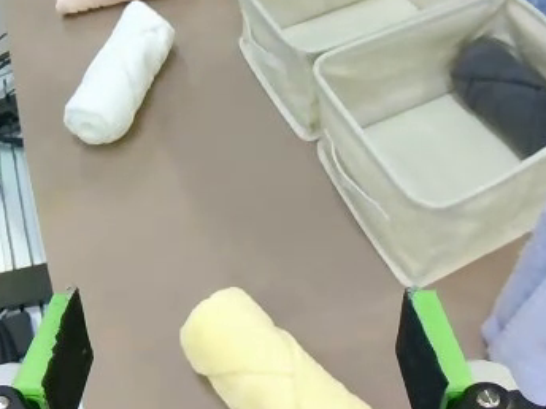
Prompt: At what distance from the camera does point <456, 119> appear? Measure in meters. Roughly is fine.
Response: The depth is 0.69 meters.

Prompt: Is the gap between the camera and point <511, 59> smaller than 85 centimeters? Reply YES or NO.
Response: YES

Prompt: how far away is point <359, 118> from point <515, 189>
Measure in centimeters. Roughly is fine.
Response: 23 centimeters or so.

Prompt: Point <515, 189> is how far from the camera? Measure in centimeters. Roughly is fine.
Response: Depth: 50 centimeters.

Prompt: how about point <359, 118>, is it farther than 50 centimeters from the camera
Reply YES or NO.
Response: YES

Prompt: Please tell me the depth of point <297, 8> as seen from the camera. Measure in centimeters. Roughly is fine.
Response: That's 79 centimeters.

